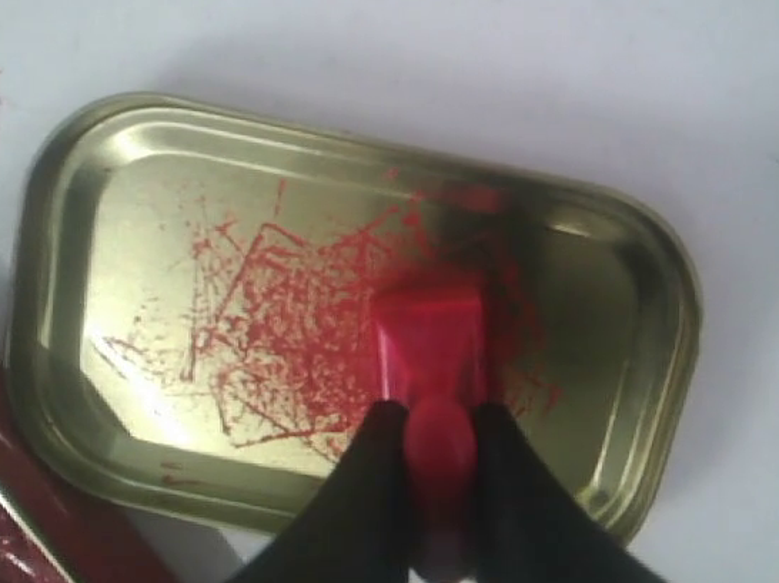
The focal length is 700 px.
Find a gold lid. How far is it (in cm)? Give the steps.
Location: (134, 257)
Opposite edges: (17, 275), (680, 412)
Span in pixels = sqrt((680 - 17)**2 + (412 - 275)**2) = 677 px
Real span ~ 14.2 cm
Depth = focal length * real span / span in pixels = 700 * 14.2 / 677 = 14.7 cm
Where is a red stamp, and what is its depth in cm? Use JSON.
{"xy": [433, 341], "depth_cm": 11.6}
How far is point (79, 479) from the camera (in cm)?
15.3
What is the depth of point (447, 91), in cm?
14.3
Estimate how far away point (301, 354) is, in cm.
15.1
